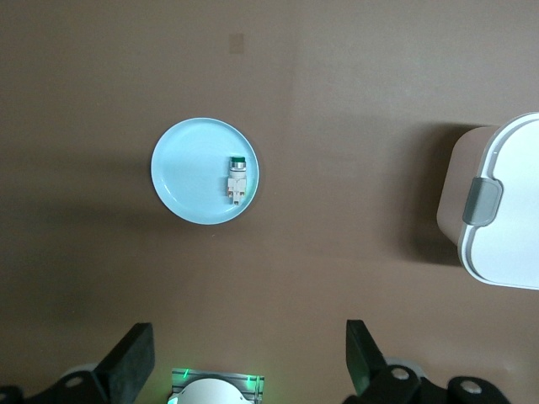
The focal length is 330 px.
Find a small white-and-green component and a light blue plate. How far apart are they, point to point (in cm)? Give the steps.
Small white-and-green component: at (236, 181), depth ≈ 54.4 cm
Light blue plate: at (189, 177), depth ≈ 57.5 cm
Offset across the image ≈ 8.6 cm
Depth offset = 57.5 − 54.4 = 3.1 cm
Total distance = √(offset across the image² + depth offset²) = √(8.6² + 3.1²) = 9.1 cm
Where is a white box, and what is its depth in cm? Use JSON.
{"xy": [505, 210], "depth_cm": 43.2}
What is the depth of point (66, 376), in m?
0.104
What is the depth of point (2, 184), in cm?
58.8
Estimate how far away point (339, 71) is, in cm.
52.7
